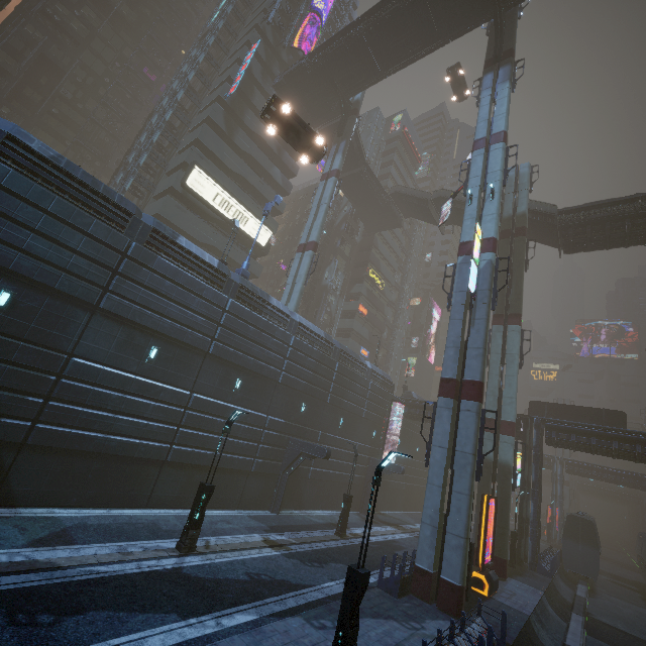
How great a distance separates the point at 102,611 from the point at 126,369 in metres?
9.75

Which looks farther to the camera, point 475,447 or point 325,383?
point 325,383

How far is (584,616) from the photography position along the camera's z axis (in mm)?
19672

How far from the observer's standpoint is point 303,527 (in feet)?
67.3

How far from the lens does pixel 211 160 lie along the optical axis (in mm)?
33375

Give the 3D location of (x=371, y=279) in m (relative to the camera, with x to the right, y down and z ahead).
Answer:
(7.74, -6.95, 51.09)

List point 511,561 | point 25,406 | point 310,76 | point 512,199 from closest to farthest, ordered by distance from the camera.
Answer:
point 25,406, point 511,561, point 512,199, point 310,76

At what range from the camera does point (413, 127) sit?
64.6 metres

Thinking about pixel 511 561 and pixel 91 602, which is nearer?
pixel 91 602

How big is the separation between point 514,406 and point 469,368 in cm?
1086

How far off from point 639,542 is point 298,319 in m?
56.1

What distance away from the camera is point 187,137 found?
33.2 meters

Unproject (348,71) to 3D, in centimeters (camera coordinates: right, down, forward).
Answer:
(270, -2639, 3384)

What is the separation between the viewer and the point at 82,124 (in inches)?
1842

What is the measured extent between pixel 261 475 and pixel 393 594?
1081cm

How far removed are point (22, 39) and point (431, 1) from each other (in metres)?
51.3

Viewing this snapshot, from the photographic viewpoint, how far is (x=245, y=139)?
35.3 meters

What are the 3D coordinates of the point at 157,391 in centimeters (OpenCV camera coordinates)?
(-845, 349, 1655)

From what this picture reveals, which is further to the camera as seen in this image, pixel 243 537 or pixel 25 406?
pixel 243 537

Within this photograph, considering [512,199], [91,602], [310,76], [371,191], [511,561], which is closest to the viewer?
[91,602]

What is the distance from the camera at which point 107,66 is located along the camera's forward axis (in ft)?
161

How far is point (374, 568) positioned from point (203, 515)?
9.60m

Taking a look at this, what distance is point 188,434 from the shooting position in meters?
17.8
